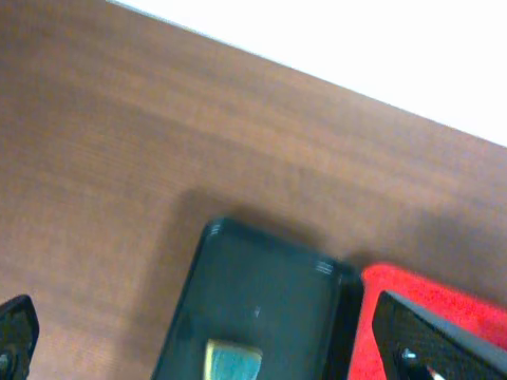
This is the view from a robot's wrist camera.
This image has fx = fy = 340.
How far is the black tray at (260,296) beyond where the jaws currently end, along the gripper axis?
8.9 inches
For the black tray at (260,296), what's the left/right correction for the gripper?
right 2.3 inches
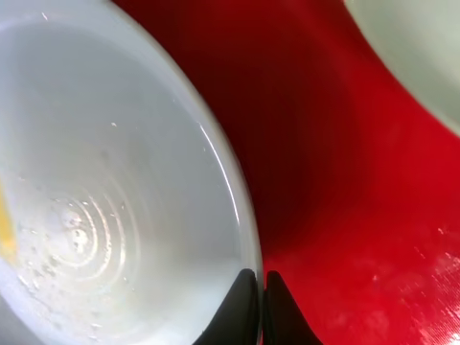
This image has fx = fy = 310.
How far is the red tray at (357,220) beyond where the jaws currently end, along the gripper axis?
0.5 inches
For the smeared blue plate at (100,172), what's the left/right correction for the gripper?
left 2.5 inches
